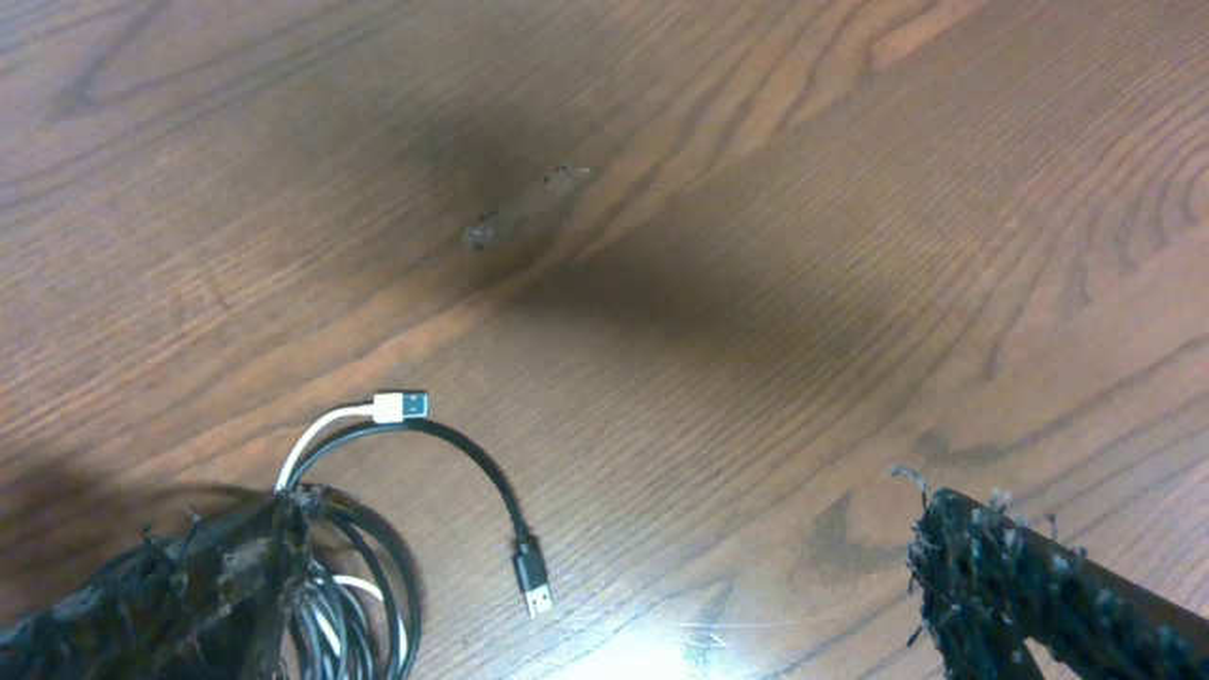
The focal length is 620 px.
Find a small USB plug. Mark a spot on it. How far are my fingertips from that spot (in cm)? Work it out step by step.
Where the fingertips would meet: at (597, 562), depth ≈ 9.5 cm
Small USB plug: at (526, 560), depth ≈ 30.3 cm
Forward = object depth - fingertip depth = 30.3 - 9.5 = 20.8 cm
Right of the fingertips ≈ -3.6 cm
Down from the fingertips ≈ 7.5 cm
Distance = sqrt(forward^2 + right^2 + down^2) = sqrt(20.8^2 + (-3.6)^2 + 7.5^2) = 22.4 cm
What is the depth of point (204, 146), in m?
0.35
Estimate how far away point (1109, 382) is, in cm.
33.2
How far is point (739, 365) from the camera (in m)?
0.33
